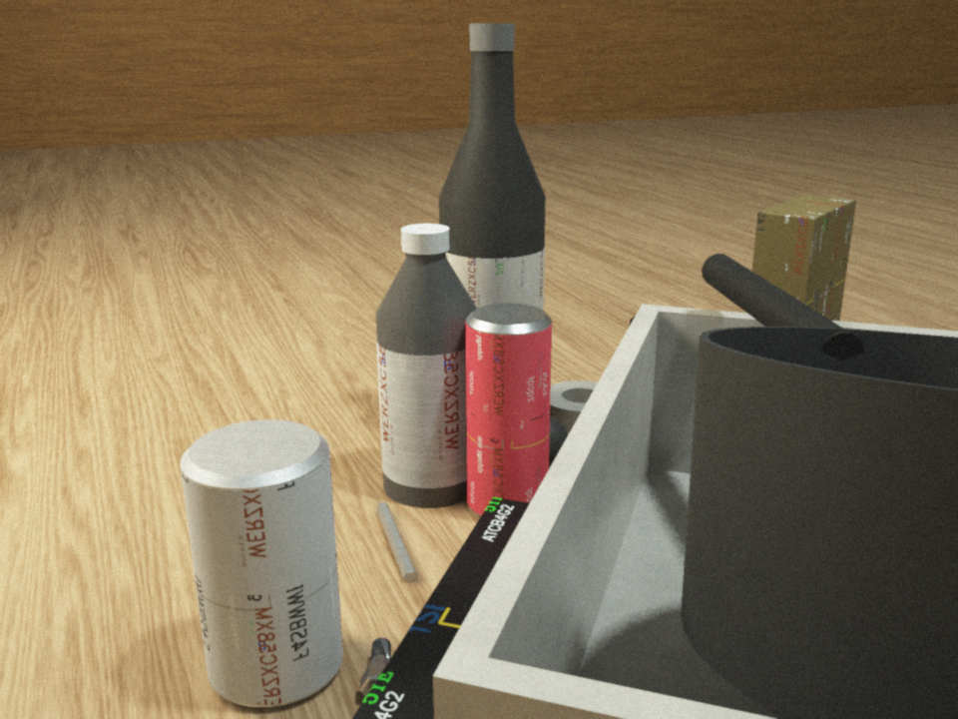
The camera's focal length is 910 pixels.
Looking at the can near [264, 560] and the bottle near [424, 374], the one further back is the bottle.
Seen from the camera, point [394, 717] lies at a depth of 36.8 cm.
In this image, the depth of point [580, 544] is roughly 41.4 cm.
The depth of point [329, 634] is 43.3 cm.
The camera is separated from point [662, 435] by 64.0 cm.
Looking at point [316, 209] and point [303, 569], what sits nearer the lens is point [303, 569].
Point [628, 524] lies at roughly 57.5 cm from the camera.
